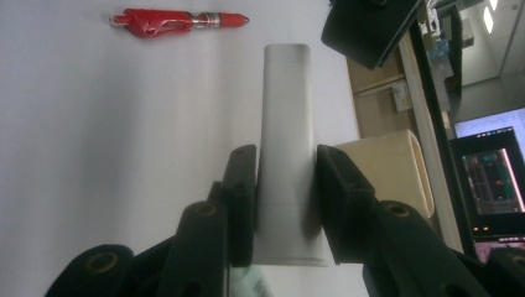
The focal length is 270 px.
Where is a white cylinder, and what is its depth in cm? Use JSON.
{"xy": [289, 239], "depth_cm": 7.4}
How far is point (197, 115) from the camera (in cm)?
18.9
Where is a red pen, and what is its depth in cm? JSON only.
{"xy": [147, 22], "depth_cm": 15.9}
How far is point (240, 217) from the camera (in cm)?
6.8
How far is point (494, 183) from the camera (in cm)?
138.6
